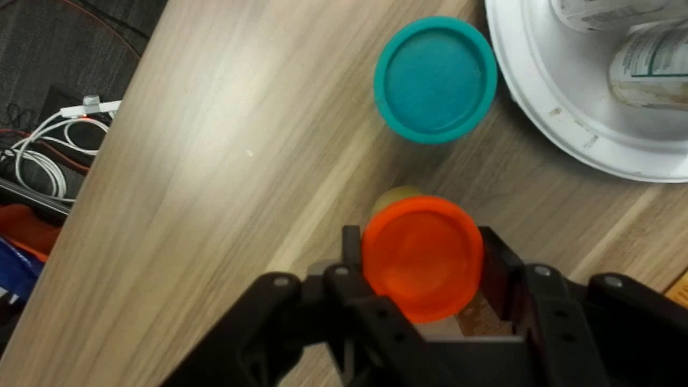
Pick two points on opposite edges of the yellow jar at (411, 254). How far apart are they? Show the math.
True span ≈ 4.9 cm
Edge pixels: (363, 236), (480, 280)
Apparent span = √((480 − 363)² + (280 − 236)²) = 125 px
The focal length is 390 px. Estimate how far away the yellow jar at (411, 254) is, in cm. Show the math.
Distance = focal length × true span / apparent span = 390 × 4.9 / 125 = 15.3 cm
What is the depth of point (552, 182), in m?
0.23
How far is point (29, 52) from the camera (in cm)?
121.7
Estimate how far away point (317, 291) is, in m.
0.12
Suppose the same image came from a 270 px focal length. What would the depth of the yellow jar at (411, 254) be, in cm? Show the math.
Distance = focal length × true span / apparent span = 270 × 4.9 / 125 = 10.6 cm
